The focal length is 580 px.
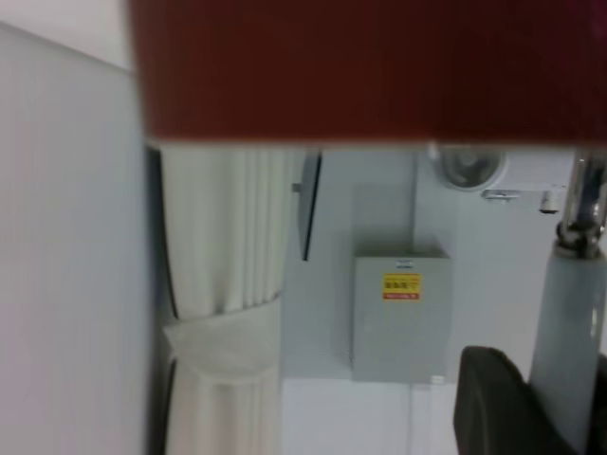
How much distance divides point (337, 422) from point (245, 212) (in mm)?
2563

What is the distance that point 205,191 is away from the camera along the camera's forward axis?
692 mm

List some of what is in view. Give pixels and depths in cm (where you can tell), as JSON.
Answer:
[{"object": "yellow label", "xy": [401, 286], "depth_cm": 287.8}, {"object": "pale curtain", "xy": [228, 313], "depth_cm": 73.3}, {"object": "small fan", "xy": [467, 170], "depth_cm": 251.6}, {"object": "blue spoon", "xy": [569, 323]}, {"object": "grey wall cabinet", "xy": [398, 318], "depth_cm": 289.8}]

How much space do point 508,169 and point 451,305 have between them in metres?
0.735

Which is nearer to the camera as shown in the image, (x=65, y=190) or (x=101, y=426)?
(x=65, y=190)

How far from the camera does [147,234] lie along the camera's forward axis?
698mm

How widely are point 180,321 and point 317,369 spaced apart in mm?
2375

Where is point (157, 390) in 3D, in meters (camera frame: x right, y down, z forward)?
(-0.187, 0.210, 0.772)

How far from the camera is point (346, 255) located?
2940 millimetres

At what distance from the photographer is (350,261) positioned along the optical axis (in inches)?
115.78

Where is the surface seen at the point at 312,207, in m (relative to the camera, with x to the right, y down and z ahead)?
(0.037, -0.068, 1.525)

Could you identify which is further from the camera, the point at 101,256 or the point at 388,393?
the point at 388,393

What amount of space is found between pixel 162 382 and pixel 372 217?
87.17 inches

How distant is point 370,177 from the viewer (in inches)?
113.66

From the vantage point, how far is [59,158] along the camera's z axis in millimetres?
494

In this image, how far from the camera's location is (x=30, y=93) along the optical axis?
0.448 meters

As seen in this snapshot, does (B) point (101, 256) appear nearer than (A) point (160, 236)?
Yes

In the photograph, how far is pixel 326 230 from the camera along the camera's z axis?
115.59 inches
